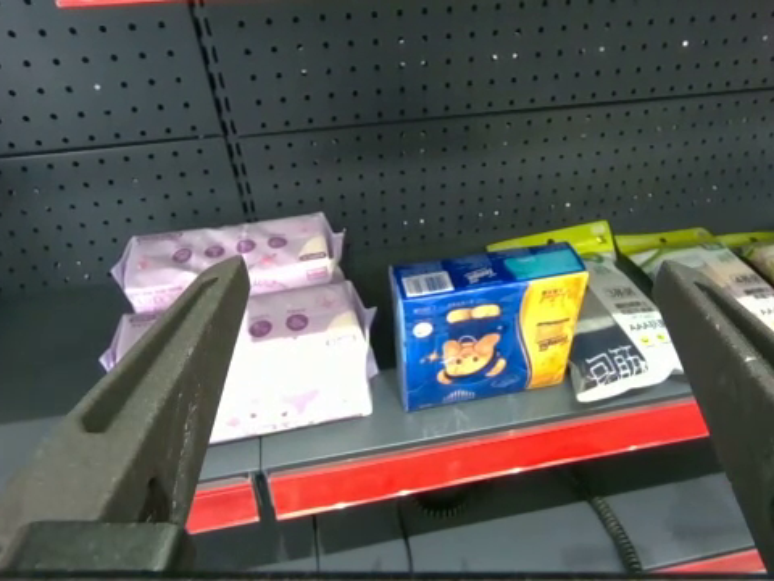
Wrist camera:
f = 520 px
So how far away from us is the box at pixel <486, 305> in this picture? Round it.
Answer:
17 inches.
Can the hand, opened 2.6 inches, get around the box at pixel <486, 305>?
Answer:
Nope.
